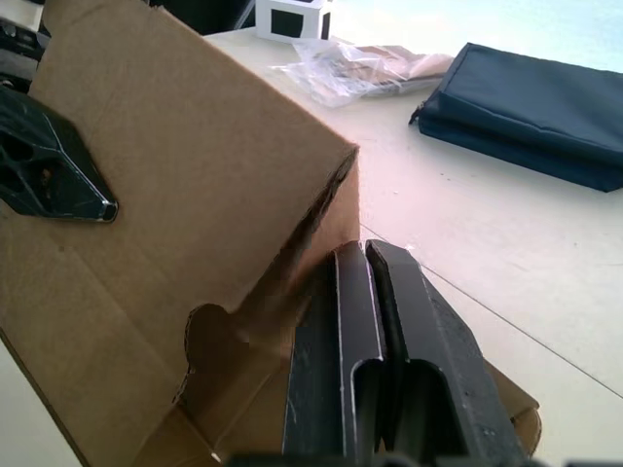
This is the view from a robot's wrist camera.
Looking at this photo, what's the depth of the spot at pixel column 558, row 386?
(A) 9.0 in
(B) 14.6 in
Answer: A
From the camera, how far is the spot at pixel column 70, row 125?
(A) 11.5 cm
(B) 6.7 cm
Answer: A
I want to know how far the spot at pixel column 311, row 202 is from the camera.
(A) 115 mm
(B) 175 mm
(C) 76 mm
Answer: C
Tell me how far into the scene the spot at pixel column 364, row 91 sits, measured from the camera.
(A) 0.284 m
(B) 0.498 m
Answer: B
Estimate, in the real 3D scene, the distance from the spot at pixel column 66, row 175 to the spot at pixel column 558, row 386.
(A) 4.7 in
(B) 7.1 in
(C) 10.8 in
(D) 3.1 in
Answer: C
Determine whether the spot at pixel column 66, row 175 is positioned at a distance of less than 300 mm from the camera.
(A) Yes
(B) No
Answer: A
